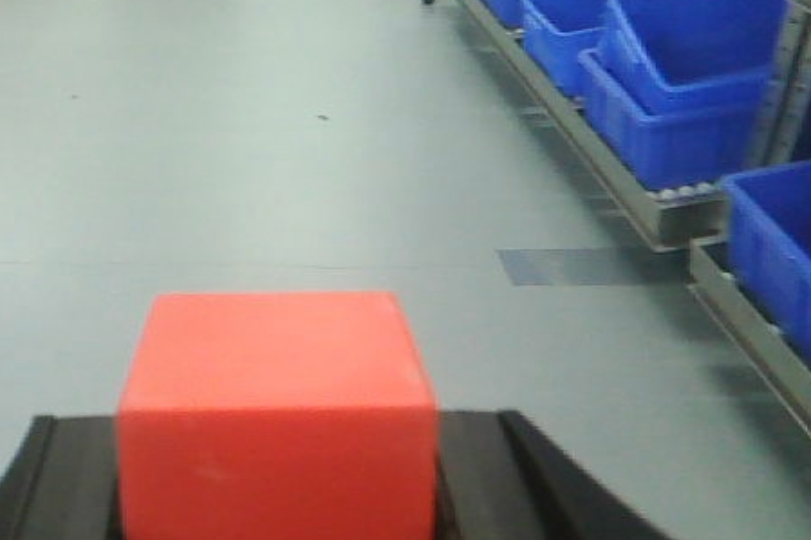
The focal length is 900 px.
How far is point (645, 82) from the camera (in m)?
1.648
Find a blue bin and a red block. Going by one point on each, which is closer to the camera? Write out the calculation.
Blue bin: at (690, 44), depth ≈ 177.5 cm
Red block: at (277, 414), depth ≈ 9.4 cm
Depths: 9.4 < 177.5
Closer: red block
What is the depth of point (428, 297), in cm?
174.2
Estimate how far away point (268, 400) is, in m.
0.095
